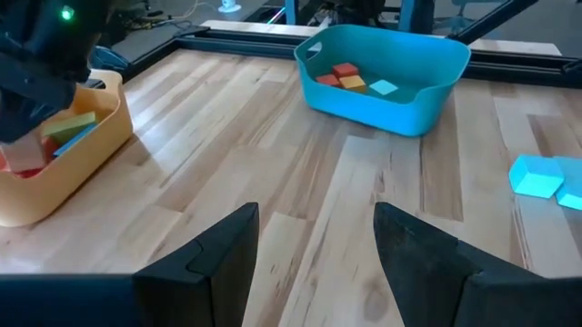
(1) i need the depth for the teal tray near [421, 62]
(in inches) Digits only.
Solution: 16.8
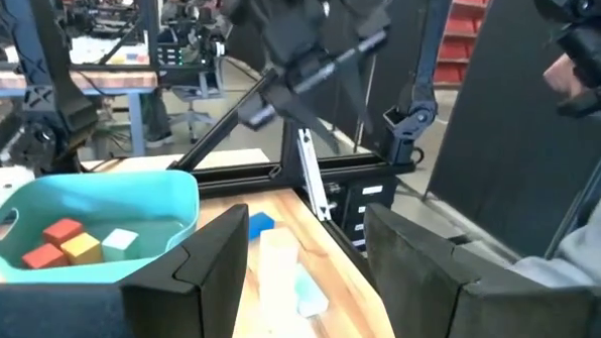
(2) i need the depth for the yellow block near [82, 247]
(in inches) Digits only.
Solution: 14.4
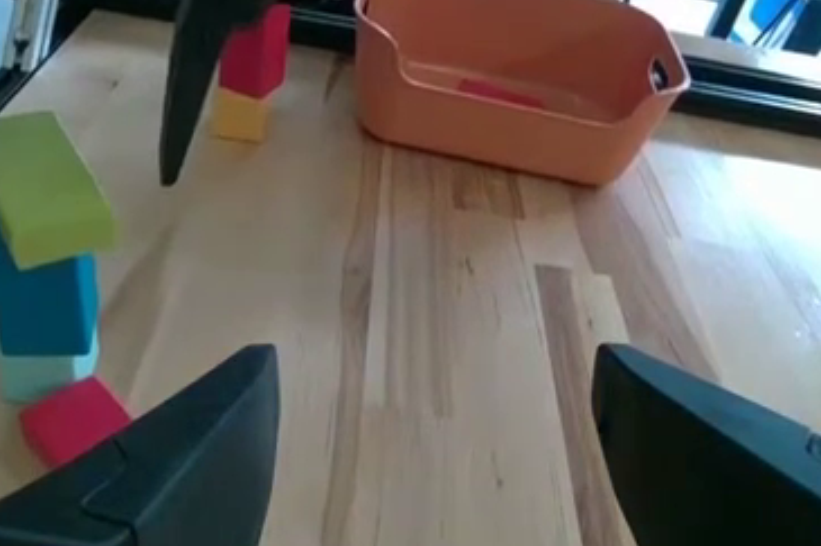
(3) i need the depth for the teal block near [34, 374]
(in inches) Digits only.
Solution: 10.6
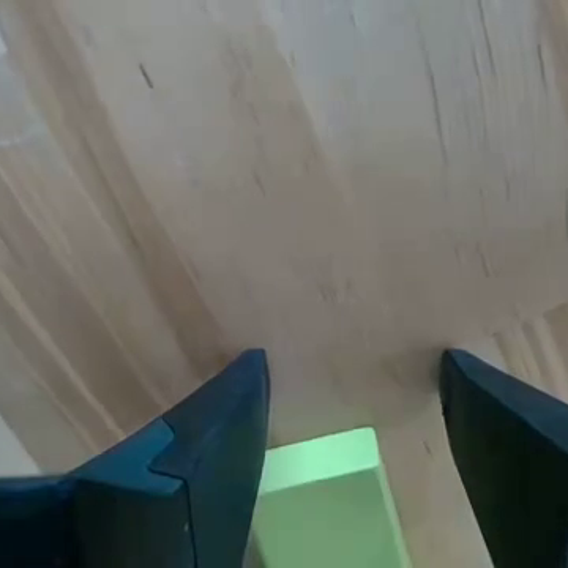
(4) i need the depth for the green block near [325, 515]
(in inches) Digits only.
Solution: 4.5
